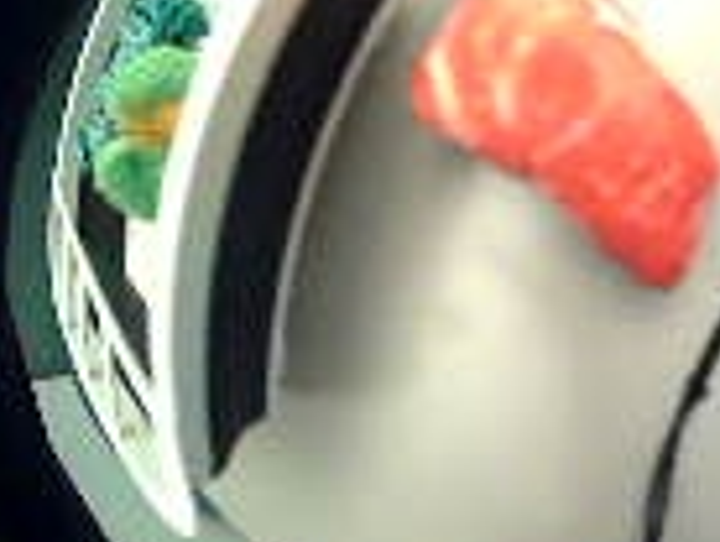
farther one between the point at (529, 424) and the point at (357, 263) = point at (357, 263)
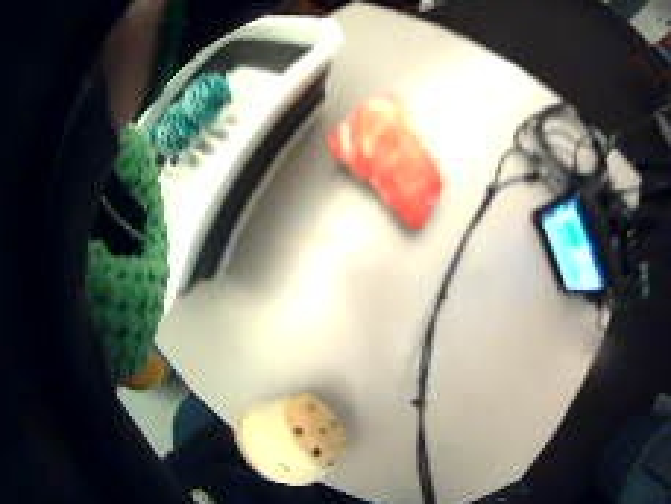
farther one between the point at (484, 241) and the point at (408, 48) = point at (408, 48)
